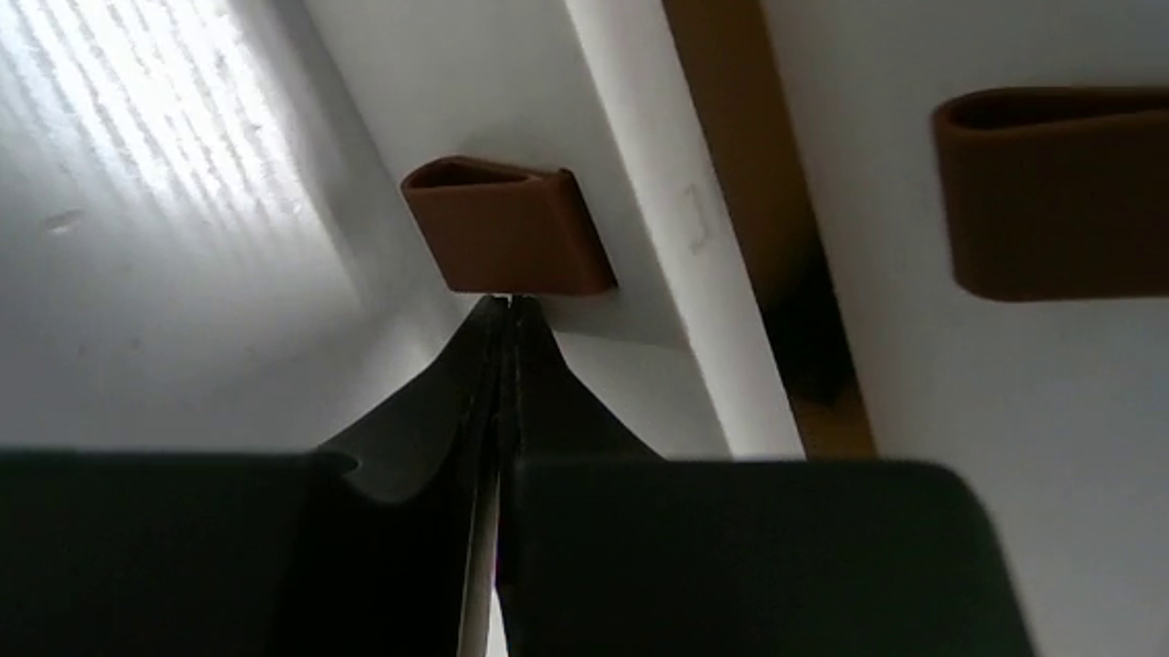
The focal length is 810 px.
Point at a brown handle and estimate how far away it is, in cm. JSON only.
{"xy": [1070, 186], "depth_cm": 7.7}
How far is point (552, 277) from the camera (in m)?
0.124
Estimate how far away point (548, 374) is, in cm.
10.4
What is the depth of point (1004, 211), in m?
0.082
